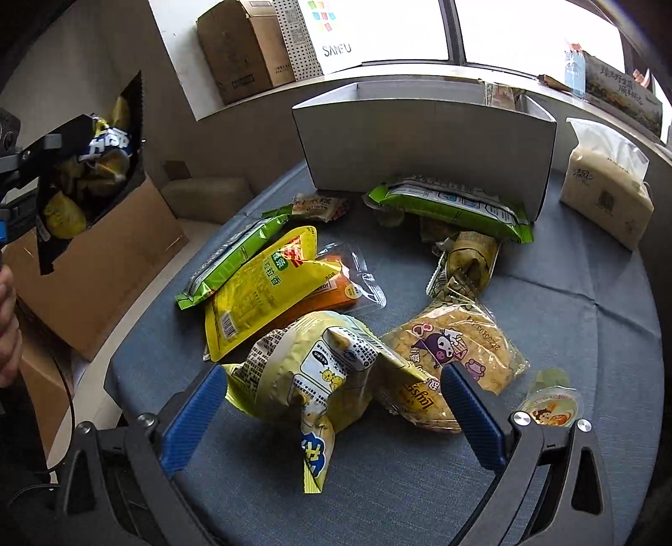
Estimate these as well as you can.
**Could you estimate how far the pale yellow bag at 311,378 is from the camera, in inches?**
4.3 in or so.

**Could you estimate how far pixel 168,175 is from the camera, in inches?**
41.2 in or so.

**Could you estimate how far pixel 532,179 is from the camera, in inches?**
7.1 in or so.

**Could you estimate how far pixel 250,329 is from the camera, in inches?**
7.2 in or so.

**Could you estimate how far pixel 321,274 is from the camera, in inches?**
7.3 in or so.

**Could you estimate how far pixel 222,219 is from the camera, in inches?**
33.6 in or so.

